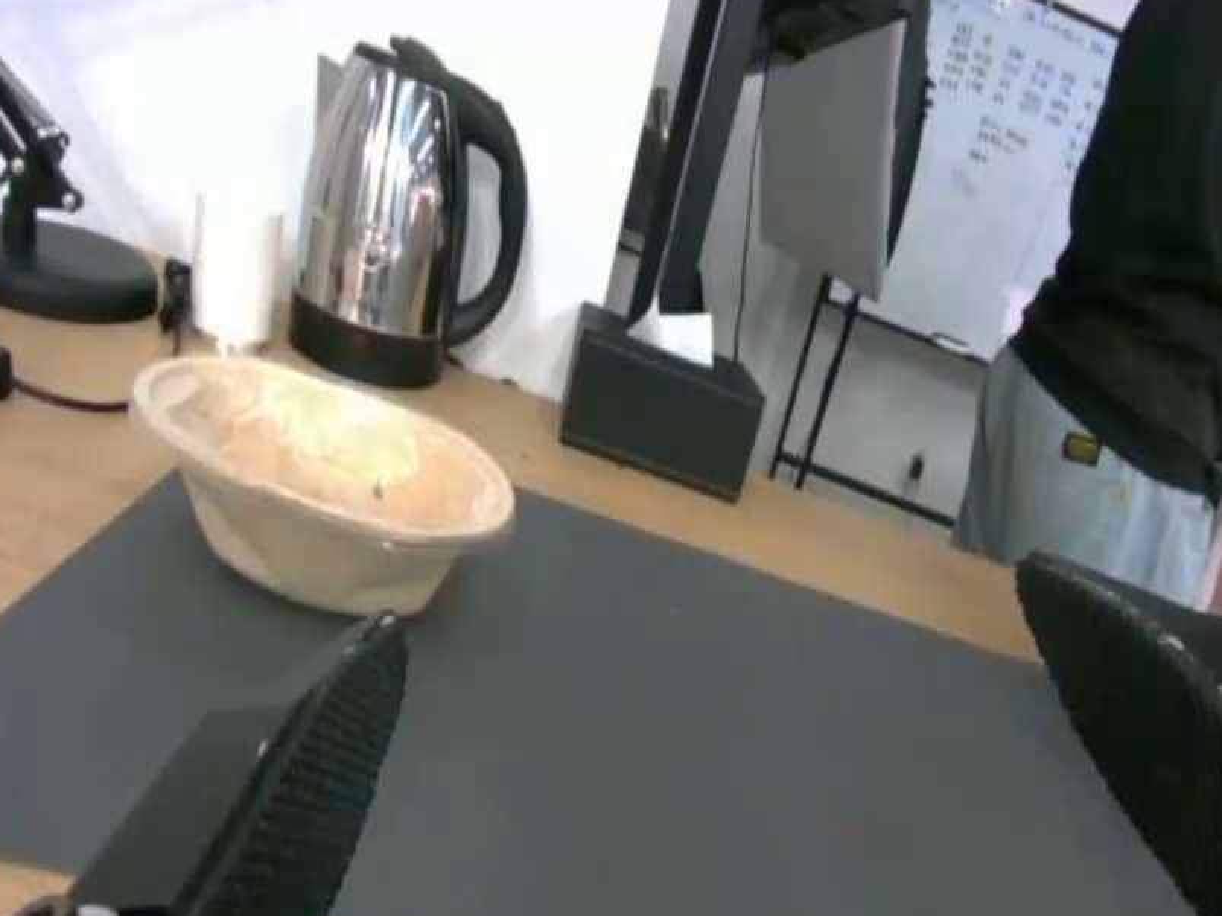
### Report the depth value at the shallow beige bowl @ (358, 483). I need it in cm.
Approximately 47 cm.

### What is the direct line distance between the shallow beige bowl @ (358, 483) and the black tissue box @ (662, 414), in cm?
Approximately 36 cm.

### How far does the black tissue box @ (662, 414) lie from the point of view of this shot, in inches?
Approximately 30 in.

